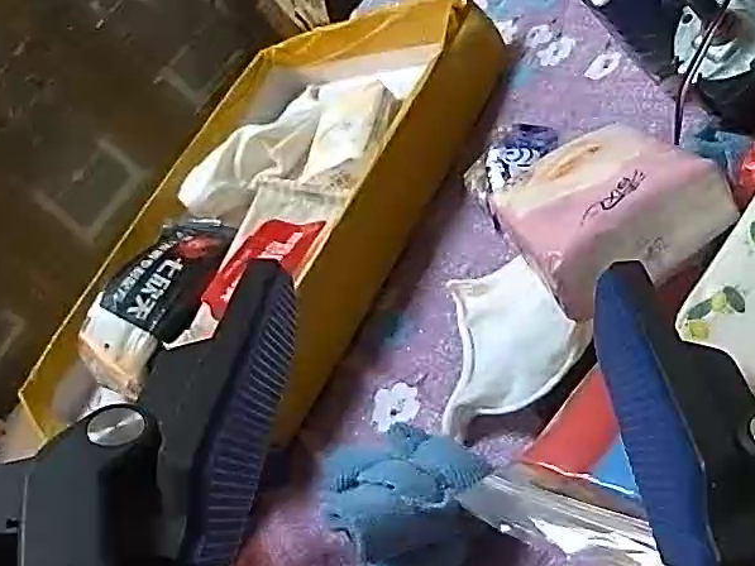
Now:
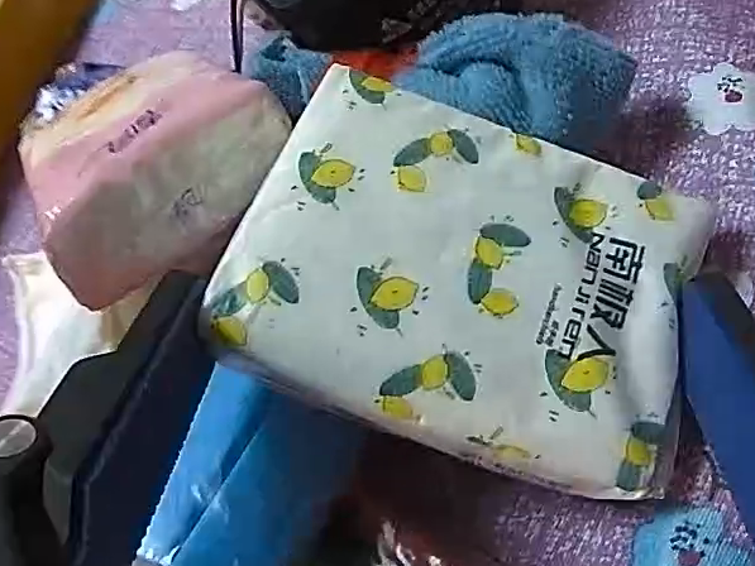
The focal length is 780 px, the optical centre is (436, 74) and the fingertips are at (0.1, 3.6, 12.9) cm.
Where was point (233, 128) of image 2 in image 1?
[690, 194]
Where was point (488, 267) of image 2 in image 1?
out of view
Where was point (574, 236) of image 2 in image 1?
out of view
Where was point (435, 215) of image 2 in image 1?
out of view
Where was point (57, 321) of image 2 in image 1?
[512, 331]
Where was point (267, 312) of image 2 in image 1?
[723, 317]
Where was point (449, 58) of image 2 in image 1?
out of view
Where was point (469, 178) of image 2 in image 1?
out of view
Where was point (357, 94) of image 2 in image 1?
out of view
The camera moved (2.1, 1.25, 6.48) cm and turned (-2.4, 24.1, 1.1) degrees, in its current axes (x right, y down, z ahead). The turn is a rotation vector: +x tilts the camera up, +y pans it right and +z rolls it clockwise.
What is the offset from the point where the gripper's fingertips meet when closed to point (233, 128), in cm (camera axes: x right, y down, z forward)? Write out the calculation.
Same point in image 1: (690, 194)
Lens distortion: too large to triangulate
Estimated depth: about 14.7 cm
Right of the camera = (x - centre x) * depth / focal length = (233 - 436) * 14.7 / 780 = -3.8 cm
Down from the camera = (y - centre y) * depth / focal length = (128 - 74) * 14.7 / 780 = 1.0 cm
From the fingertips = (right, down, depth) - fingertips = (-3.8, 1.0, 14.7) - (0.1, 3.6, 12.9) = (-3.9, -2.6, 1.8) cm
Between the fingers? no
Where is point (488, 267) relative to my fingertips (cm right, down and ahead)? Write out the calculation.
Same point in image 1: out of view, so can't triangulate
Estimated depth: about 11.7 cm
Right of the camera = (x - centre x) * depth / focal length = (488 - 436) * 11.7 / 780 = 0.8 cm
Down from the camera = (y - centre y) * depth / focal length = (267 - 74) * 11.7 / 780 = 2.9 cm
From the fingertips = (right, down, depth) - fingertips = (0.8, 2.9, 11.7) - (0.1, 3.6, 12.9) = (0.7, -0.7, -1.2) cm
Between the fingers? yes
